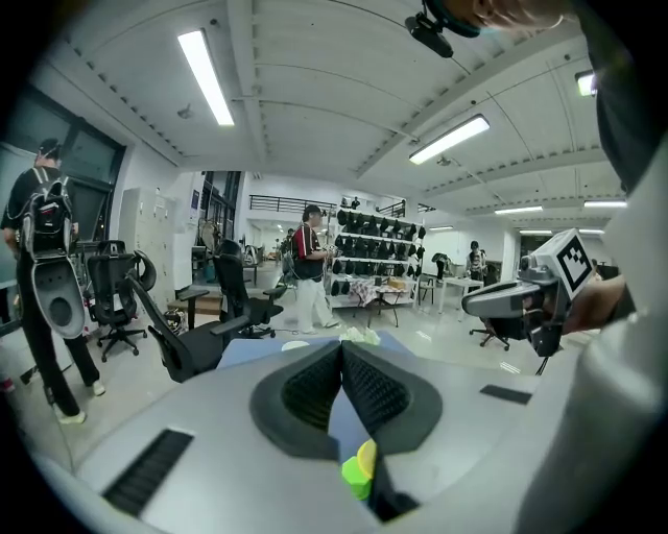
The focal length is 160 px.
How far is point column 287, row 125 from me, looking through this camera? It's about 1.74 m away.
Where along the depth axis is point column 471, row 220, counting from the camera? I'd say 4.05 m.
Point column 416, row 250 vs point column 307, row 194: is the first one nearer the camera? True or false? True
Point column 408, row 278 is how far from the camera? 3.15 m or so.
